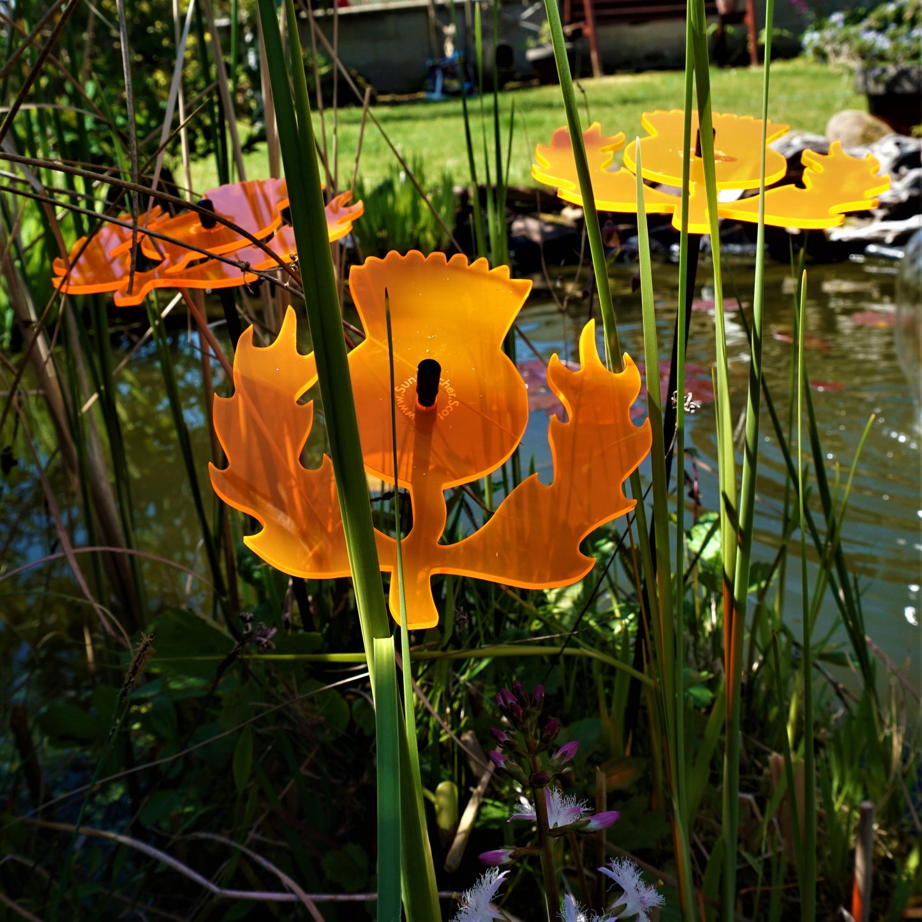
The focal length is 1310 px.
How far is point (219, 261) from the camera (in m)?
0.65
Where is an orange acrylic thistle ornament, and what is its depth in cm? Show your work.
Location: (431, 433)
Endpoints: (217, 426), (649, 445)
Apparent span = √((649 - 217)² + (445 - 426)²) = 432 px
Physical span ≈ 19.5 cm
Distance = focal length · physical span / apparent span = 1310 · 19.5 / 432 = 59.1 cm
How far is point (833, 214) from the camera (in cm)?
62.5
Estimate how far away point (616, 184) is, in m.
0.67
